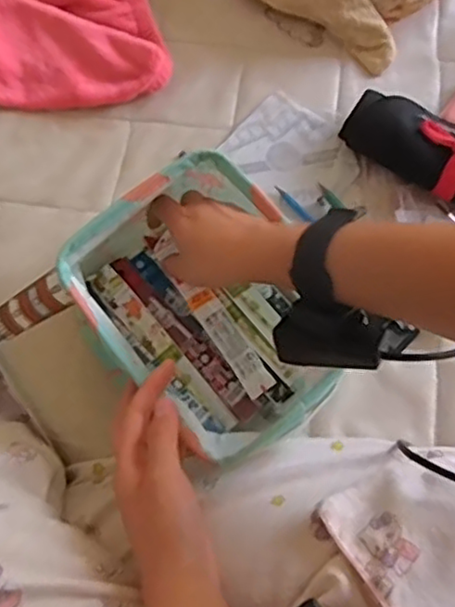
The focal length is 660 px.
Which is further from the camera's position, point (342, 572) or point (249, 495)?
point (249, 495)

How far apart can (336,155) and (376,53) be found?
5.44 inches

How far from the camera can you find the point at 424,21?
2.305 ft

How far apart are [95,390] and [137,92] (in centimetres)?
29.8

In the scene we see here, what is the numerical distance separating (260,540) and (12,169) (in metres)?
0.42

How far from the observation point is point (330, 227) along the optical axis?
424 millimetres

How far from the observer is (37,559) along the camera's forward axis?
408 mm

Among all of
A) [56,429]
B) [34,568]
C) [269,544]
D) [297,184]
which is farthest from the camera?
[297,184]

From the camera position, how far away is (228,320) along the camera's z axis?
1.864 ft

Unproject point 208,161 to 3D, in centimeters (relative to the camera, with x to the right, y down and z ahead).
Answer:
(-1.5, -11.3, 51.1)

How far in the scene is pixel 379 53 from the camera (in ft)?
2.21

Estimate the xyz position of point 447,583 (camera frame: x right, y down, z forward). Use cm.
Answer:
(12.5, 15.6, 41.2)

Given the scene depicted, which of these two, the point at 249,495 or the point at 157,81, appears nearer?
the point at 249,495

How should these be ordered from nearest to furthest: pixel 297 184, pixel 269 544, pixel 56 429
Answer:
pixel 269 544
pixel 56 429
pixel 297 184

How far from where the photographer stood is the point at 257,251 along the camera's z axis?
1.474 feet

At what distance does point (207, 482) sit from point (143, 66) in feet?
1.32

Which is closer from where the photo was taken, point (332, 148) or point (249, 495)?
point (249, 495)

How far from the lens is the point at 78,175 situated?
644 millimetres

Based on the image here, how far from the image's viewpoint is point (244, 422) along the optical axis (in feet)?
1.80

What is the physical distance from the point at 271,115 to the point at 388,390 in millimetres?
289

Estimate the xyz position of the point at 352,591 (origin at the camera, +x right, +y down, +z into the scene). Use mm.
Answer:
(71, 161, 413)

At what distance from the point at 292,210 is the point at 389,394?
0.613 ft

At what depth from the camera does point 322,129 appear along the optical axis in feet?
2.11
